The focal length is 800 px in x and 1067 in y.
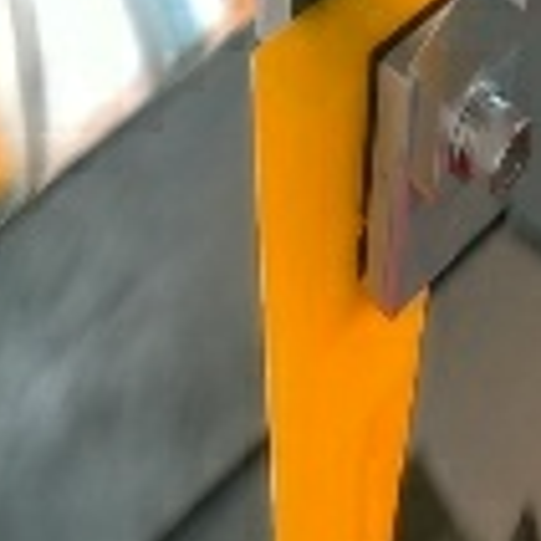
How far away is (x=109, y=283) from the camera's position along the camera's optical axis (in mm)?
577

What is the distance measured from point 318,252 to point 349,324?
19 mm

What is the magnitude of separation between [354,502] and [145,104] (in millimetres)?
457

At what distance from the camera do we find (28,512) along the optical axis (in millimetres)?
536

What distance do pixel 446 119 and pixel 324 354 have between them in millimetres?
49

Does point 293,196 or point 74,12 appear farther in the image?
point 74,12

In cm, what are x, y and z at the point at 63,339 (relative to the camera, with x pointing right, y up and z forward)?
(-14.3, -3.7, 56.5)

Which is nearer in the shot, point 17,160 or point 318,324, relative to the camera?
point 318,324

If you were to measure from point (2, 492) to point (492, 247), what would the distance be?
37.8 centimetres

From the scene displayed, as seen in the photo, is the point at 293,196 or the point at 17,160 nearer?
the point at 293,196

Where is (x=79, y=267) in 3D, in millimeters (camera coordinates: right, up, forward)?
(-135, 0, 578)

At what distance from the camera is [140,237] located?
586 mm

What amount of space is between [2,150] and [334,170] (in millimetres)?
581

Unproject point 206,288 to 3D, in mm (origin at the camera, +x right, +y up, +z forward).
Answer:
(-45, -11, 582)

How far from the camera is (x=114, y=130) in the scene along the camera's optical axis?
2.010 ft

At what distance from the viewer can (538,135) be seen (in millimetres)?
596

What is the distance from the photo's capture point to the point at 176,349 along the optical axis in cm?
57.0

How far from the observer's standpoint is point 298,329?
0.154 meters

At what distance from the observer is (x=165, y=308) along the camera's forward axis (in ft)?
1.890

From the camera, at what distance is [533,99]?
603 mm

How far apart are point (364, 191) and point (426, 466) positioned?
34.3 cm
